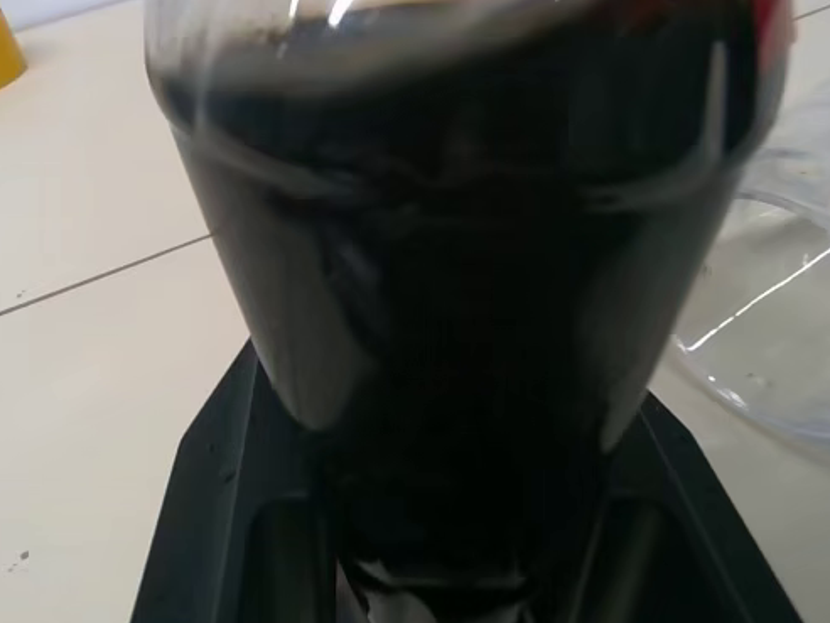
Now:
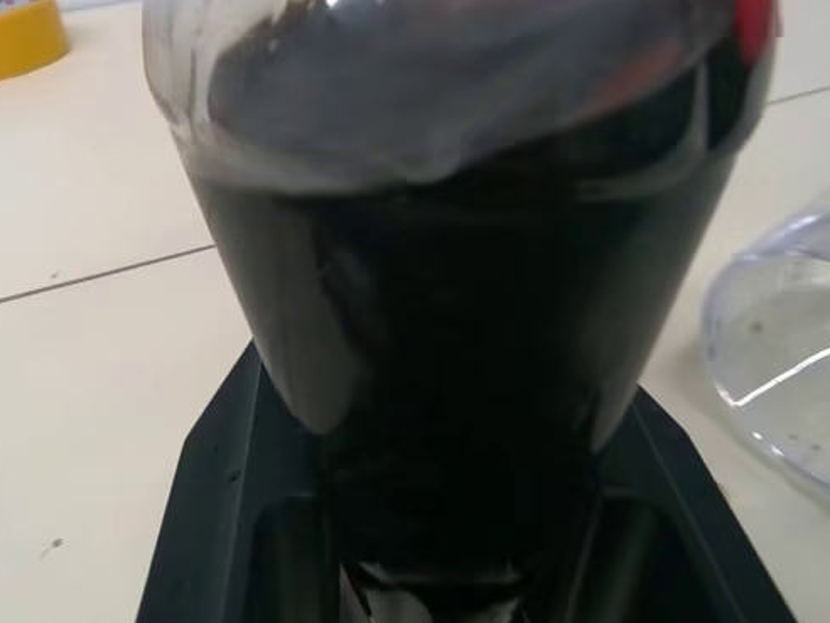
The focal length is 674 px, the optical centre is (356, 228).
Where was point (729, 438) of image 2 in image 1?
[689, 386]
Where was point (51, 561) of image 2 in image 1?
[19, 574]
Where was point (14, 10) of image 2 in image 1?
out of view
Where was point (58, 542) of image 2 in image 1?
[25, 555]
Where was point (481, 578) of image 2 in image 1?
on the gripper
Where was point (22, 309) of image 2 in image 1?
out of view
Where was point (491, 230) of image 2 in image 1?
on the gripper
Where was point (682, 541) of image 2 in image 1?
on the gripper
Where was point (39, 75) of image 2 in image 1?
out of view
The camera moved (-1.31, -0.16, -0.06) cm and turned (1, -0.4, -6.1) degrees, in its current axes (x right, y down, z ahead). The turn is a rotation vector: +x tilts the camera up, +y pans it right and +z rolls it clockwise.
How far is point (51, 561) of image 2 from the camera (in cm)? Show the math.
In image 1: (19, 574)
Lens distortion: small
Without the rotation = (19, 574) rotated by (-1, 0.4, 6.1) degrees = (-14, 550)
Shift in x = -14 - 51 = -65 px
Pixels from centre = -14 - 356 = -370 px
Depth = (focal length × move right - pixels from centre × move ahead) / shift = (674 × (-1.31) - (-370) × (-0.06)) / (-65) = (-882.94 - 22.2) / (-65) = -905.14 / (-65) = 13.9 cm
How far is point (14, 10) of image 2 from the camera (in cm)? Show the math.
In image 1: out of view, so can't triangulate
Depth ≈ 42.1 cm
